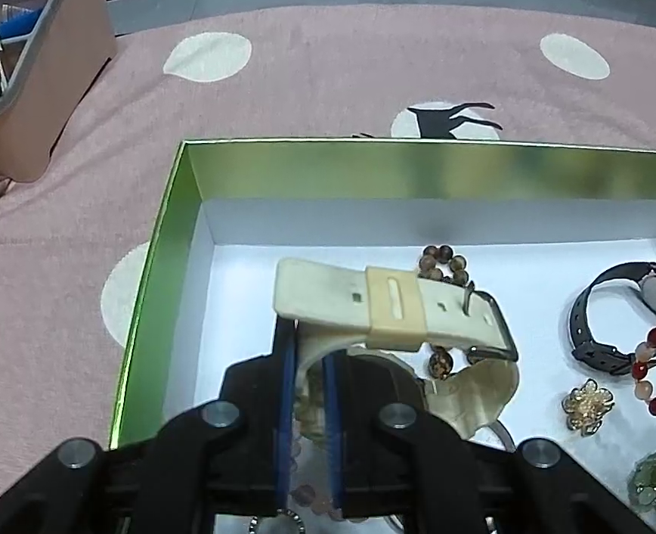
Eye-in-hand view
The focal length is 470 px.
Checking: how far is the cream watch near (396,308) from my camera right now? approx. 105 mm
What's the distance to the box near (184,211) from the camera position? approx. 176 mm
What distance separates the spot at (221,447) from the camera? approx. 76 mm
